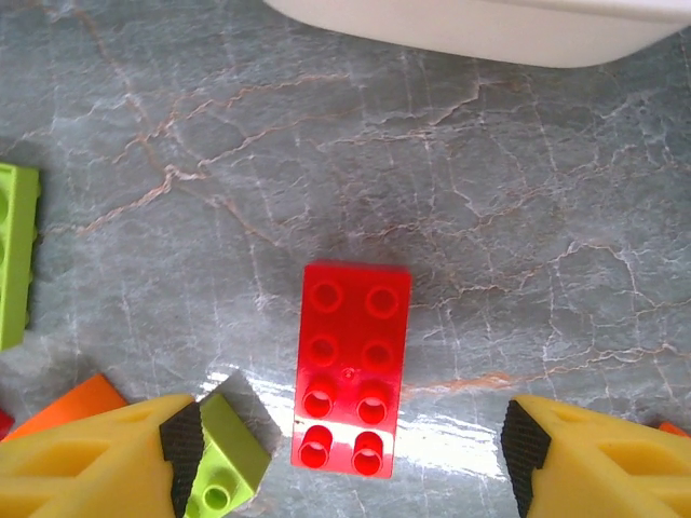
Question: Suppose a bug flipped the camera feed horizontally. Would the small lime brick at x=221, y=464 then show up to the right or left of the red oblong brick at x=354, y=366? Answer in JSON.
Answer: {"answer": "right"}

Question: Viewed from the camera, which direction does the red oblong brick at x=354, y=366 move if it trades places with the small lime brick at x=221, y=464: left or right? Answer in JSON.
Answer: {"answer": "left"}

